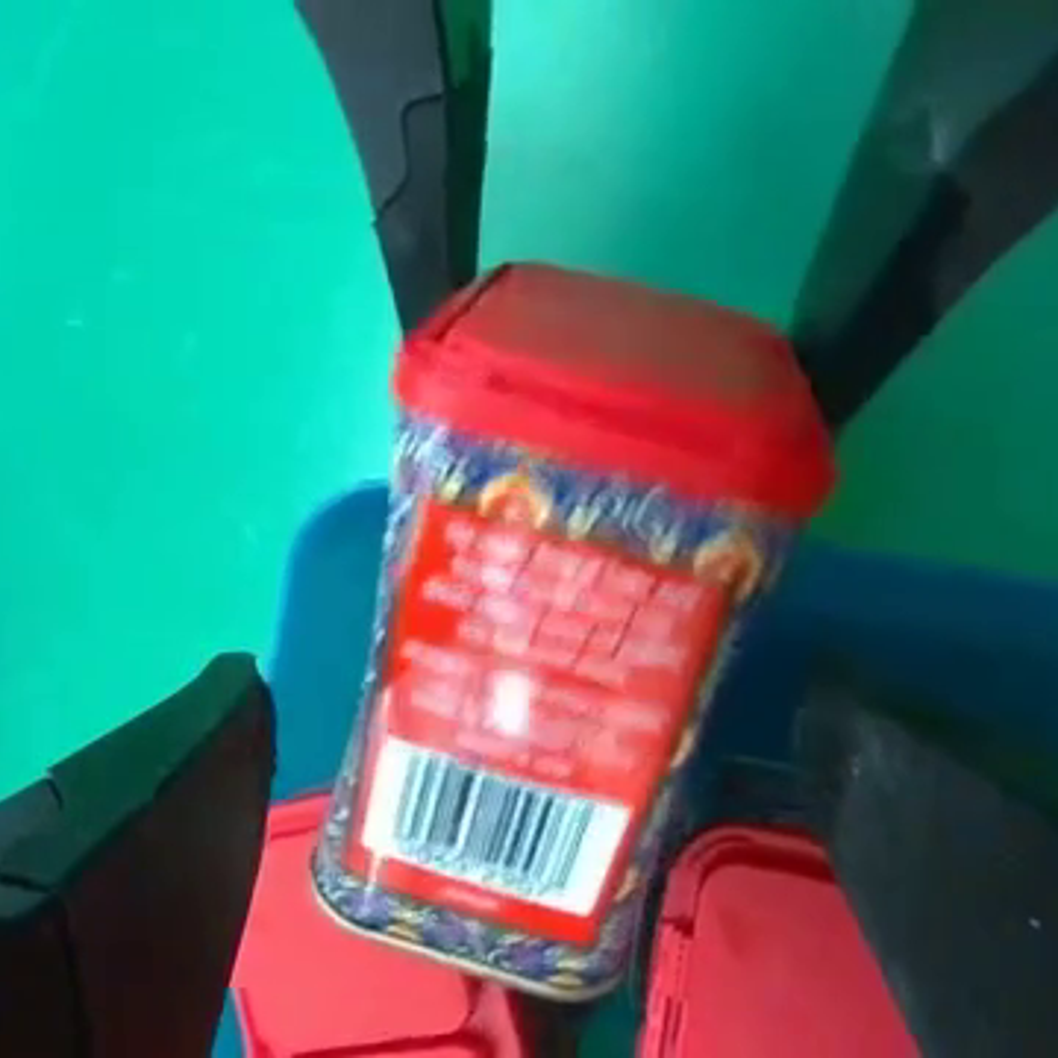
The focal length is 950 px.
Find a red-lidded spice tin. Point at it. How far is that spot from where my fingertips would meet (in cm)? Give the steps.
Where the fingertips would meet: pixel (532, 704), depth: about 11.0 cm
Red-lidded spice tin: pixel (568, 630), depth: about 10.1 cm
Ahead = object depth - fingertip depth = 10.1 - 11.0 = -0.9 cm
Right of the fingertips: about 0.3 cm
Down from the fingertips: about -0.9 cm
Straight-line distance = sqrt(ahead^2 + right^2 + down^2) = sqrt((-0.9)^2 + 0.3^2 + (-0.9)^2) = 1.3 cm
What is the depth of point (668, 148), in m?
0.238
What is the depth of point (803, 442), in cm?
9.4
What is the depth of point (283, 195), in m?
0.257
